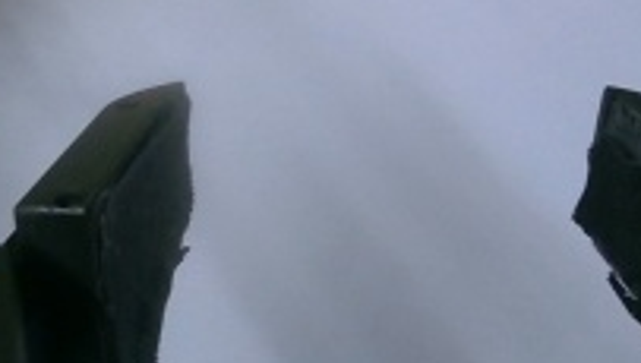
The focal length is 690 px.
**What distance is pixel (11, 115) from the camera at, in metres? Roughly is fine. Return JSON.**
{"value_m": 0.26}

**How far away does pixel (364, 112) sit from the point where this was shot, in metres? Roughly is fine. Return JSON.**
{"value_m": 0.27}

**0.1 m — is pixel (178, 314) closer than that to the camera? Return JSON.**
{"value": false}

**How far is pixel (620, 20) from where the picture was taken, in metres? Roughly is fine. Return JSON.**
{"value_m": 0.30}

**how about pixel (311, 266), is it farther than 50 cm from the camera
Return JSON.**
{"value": false}

